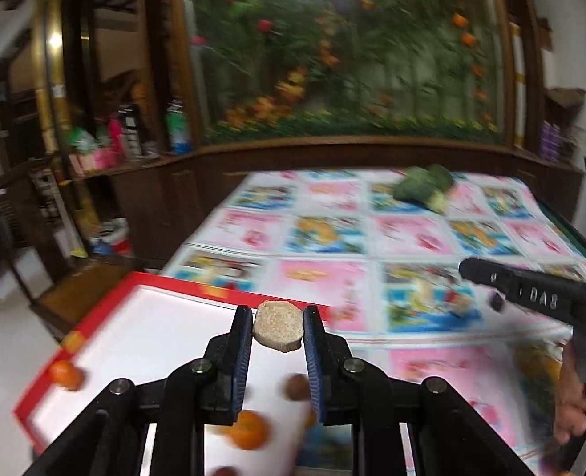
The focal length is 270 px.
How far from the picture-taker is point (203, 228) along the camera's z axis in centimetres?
47.6

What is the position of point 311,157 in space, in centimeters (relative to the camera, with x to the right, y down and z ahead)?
(9.4, -39.5, 131.3)

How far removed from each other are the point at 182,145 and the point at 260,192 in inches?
39.42

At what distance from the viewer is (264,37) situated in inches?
43.64

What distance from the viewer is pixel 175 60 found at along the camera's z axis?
45.72 inches

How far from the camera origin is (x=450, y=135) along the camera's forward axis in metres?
1.196

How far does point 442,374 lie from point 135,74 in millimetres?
2122

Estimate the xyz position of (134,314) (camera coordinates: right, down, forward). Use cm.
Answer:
(-19.5, 9.4, 28.9)

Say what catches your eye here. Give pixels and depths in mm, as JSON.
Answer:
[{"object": "tan round slice", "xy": [277, 330], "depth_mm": 108}, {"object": "brown nut", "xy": [296, 387], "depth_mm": 192}]

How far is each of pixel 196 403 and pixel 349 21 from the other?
1.487 meters

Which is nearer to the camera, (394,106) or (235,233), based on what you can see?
(235,233)

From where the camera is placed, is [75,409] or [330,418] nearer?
[330,418]

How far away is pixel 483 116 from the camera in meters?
1.118

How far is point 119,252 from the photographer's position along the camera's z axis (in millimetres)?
1544

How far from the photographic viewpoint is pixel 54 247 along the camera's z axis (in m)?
0.776

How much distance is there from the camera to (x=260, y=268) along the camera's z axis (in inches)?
15.08

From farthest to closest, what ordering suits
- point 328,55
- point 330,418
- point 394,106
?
point 394,106 → point 328,55 → point 330,418

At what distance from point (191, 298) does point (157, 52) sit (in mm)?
1611
